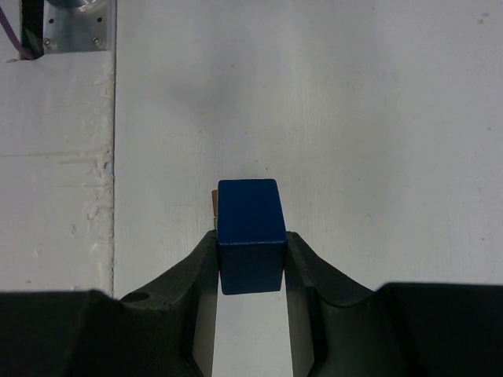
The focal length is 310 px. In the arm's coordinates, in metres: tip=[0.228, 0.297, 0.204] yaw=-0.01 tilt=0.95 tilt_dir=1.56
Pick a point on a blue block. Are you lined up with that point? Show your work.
Blue block: at (250, 232)
Going straight down, the gripper lands at: (254, 230)
Offset right in the picture ≈ -0.001 m
Offset up in the picture ≈ 0.000 m
Picture right, in the arm's axes = (cos(yaw), sin(yaw)) = (cos(-0.01), sin(-0.01)) = (1.000, -0.010)
Picture up, in the arm's axes = (-sin(yaw), cos(yaw)) = (0.010, 1.000)
Move = offset right × picture right + offset up × picture up = -0.001 × (1.000, -0.010) + 0.000 × (0.010, 1.000) = (-0.001, 0.000) m
Target = tip + move = (0.228, 0.297) + (-0.001, 0.000) = (0.227, 0.297) m
Length of the move = √((-0.001)² + 0.000²) = 0.001 m
Lined up (within 0.02 m)? 0.001 < 0.02, so yes
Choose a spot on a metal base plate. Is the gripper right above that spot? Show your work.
Metal base plate: at (75, 23)
Going straight down, the gripper lands at: (254, 230)
Offset right in the picture ≈ -0.225 m
Offset up in the picture ≈ 0.244 m
Picture right, in the arm's axes = (cos(yaw), sin(yaw)) = (cos(-0.01), sin(-0.01)) = (1.000, -0.010)
Picture up, in the arm's axes = (-sin(yaw), cos(yaw)) = (0.010, 1.000)
Move = offset right × picture right + offset up × picture up = -0.225 × (1.000, -0.010) + 0.244 × (0.010, 1.000) = (-0.223, 0.246) m
Target = tip + move = (0.228, 0.297) + (-0.223, 0.246) = (0.005, 0.543) m
Length of the move = √((-0.223)² + 0.246²) = 0.332 m
Lined up (within 0.02 m)? 0.332 ≥ 0.02, so no
